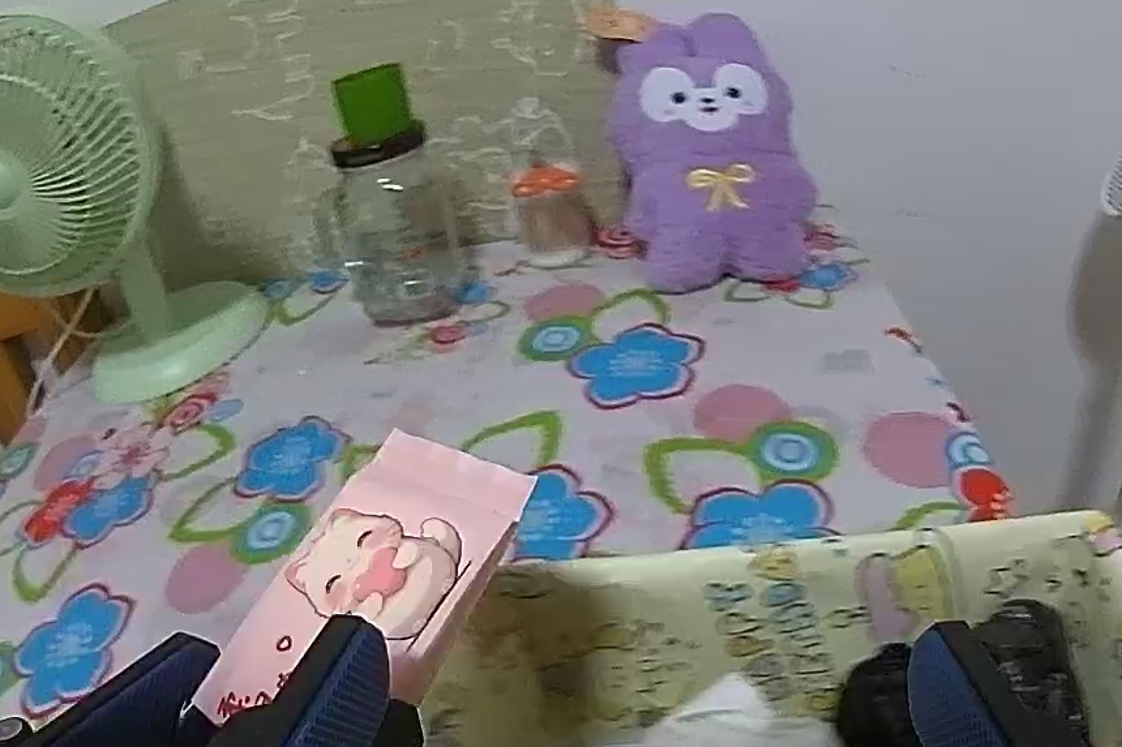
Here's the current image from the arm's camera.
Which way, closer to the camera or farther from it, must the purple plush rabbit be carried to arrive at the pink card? closer
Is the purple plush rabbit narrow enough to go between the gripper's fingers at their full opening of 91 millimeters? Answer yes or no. no
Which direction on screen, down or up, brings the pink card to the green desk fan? up
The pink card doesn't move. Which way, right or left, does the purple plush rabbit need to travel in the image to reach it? left
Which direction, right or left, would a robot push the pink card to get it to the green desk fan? left
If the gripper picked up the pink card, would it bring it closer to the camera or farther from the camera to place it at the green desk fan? farther
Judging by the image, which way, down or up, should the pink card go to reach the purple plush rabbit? up
